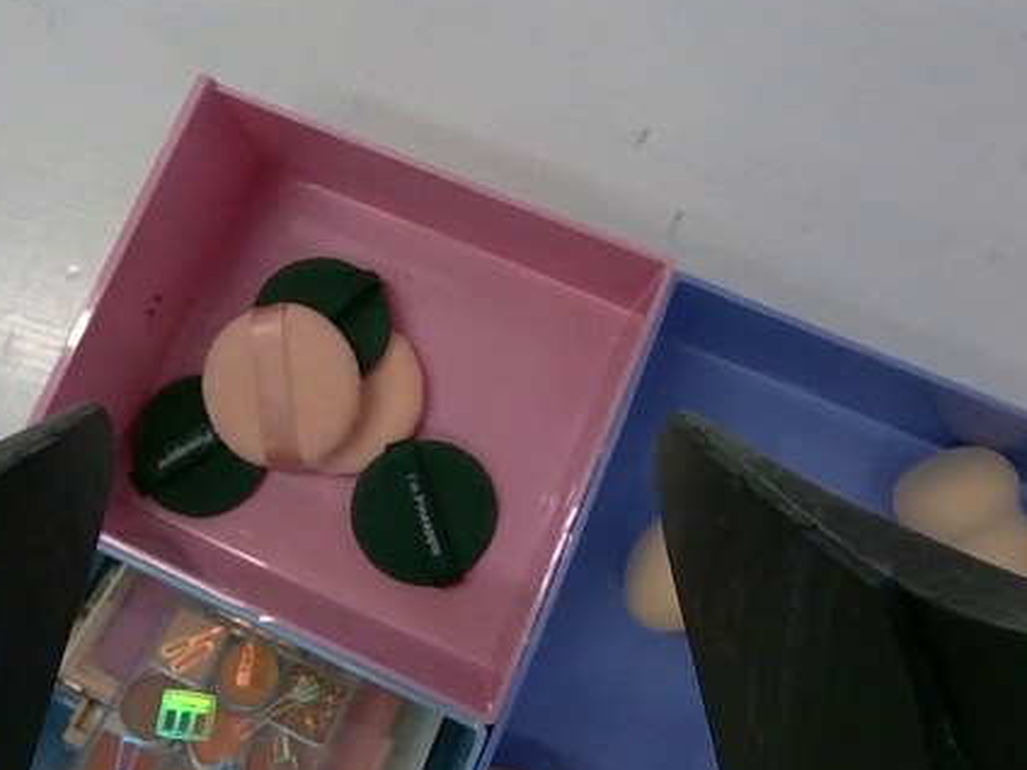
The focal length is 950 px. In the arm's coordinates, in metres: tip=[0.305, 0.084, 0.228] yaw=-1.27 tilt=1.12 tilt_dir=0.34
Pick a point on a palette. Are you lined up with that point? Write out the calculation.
Palette: at (204, 751)
Spot straight below the gripper: (442, 498)
Gap right in the picture ≈ -0.068 m
Gap up in the picture ≈ -0.077 m
Picture right, in the arm's axes = (cos(yaw), sin(yaw)) = (cos(-1.27), sin(-1.27)) = (0.296, -0.955)
Picture up, in the arm's axes = (-sin(yaw), cos(yaw)) = (0.955, 0.296)
Move = gap right · picture right + gap up · picture up = -0.068 · (0.296, -0.955) + (-0.077) · (0.955, 0.296) = (-0.094, 0.042) m
Target = tip + move = (0.305, 0.084) + (-0.094, 0.042) = (0.211, 0.126) m
Length of the move = √((-0.094)² + 0.042²) = 0.103 m
Lined up (within 0.02 m)? 0.103 ≥ 0.02, so no
